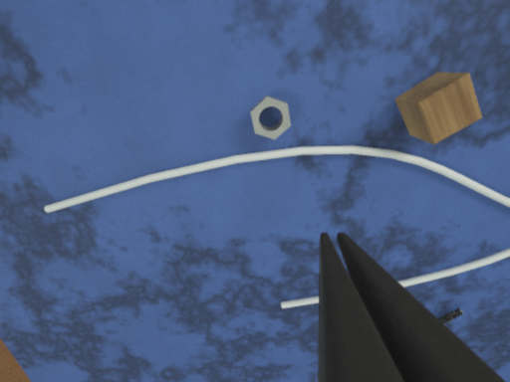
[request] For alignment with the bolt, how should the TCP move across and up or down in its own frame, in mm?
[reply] Right: 168 millimeters / down: 170 millimeters
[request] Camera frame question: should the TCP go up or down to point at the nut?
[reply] Up
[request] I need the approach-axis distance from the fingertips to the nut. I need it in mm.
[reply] 99 millimeters
